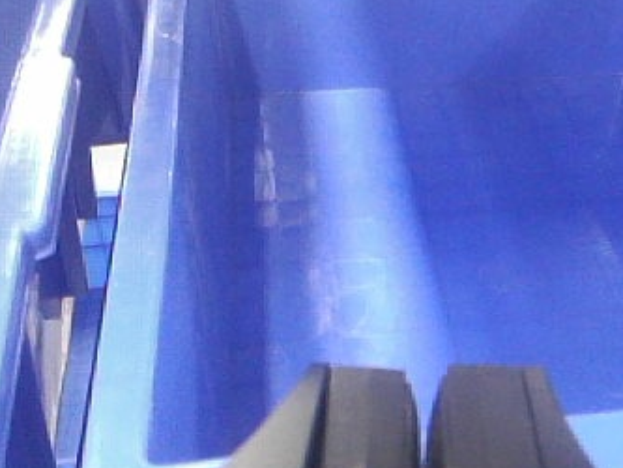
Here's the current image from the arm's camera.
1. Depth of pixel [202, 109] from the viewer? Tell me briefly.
Around 47.7 cm.
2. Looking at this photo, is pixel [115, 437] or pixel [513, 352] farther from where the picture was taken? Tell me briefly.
Pixel [513, 352].
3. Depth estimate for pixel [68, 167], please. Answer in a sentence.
It's about 38.6 cm away.
